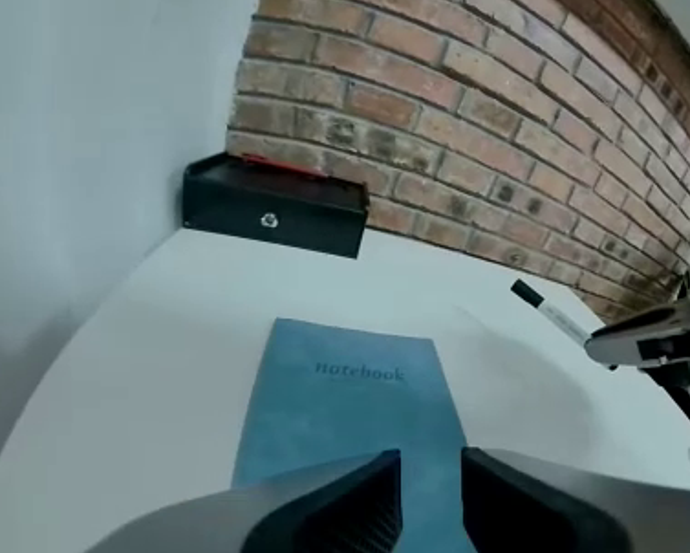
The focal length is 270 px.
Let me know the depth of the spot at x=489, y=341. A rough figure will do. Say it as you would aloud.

Twelve inches

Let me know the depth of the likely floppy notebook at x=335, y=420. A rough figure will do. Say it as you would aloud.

Seven inches

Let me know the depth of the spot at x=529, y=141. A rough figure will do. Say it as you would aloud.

Seventeen inches

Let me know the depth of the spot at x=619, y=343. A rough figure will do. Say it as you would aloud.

Six inches

